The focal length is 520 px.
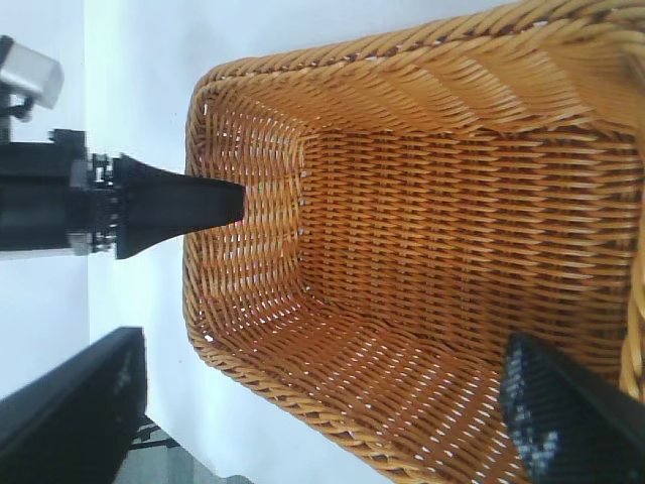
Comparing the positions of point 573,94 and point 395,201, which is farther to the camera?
point 395,201

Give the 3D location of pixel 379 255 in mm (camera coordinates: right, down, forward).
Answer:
(33, 15, 320)

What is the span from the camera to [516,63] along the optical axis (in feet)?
0.625

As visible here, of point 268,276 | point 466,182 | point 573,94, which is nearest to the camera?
point 573,94

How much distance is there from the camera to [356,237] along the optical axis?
13.10 inches

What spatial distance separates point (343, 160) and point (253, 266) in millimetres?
98

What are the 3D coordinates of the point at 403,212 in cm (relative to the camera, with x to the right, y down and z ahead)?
(4.6, -1.1, 30.7)

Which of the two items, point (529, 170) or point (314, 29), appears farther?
point (314, 29)

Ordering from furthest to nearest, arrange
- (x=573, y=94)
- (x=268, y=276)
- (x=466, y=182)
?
(x=268, y=276)
(x=466, y=182)
(x=573, y=94)

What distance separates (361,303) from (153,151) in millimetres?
316

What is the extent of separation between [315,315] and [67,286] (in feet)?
1.688

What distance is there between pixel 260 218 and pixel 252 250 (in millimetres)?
23

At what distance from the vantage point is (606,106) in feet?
0.680

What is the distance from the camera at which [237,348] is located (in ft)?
1.078

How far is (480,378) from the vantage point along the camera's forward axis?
0.264 m

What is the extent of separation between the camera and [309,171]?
0.359 m

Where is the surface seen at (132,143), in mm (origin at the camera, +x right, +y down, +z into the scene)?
(-213, -96, 573)

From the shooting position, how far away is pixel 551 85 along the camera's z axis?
8.01 inches

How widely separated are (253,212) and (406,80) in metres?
0.165

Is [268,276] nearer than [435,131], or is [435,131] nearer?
[435,131]

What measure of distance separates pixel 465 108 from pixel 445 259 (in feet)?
0.278

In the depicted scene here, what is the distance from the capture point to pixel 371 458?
0.738 feet

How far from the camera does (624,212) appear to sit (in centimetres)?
22.4
